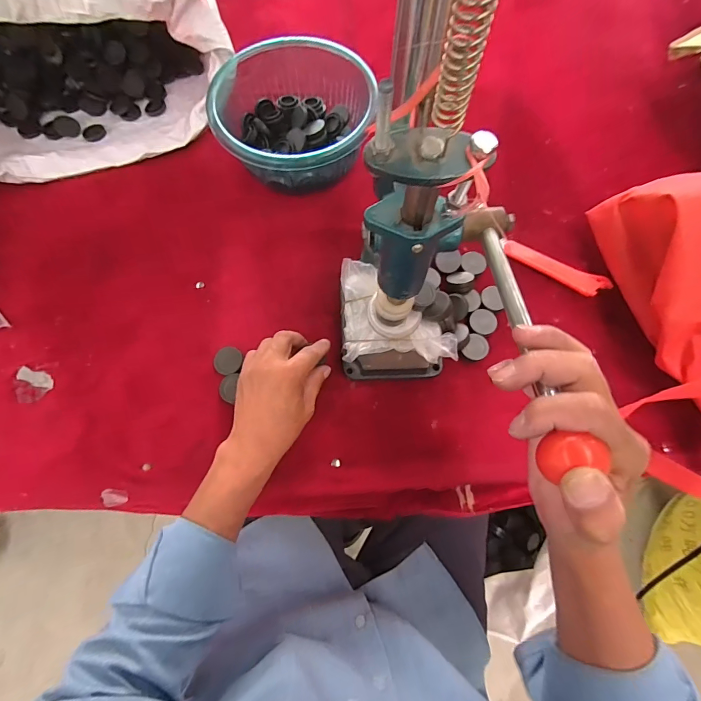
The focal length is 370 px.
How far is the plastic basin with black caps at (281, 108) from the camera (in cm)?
50.6
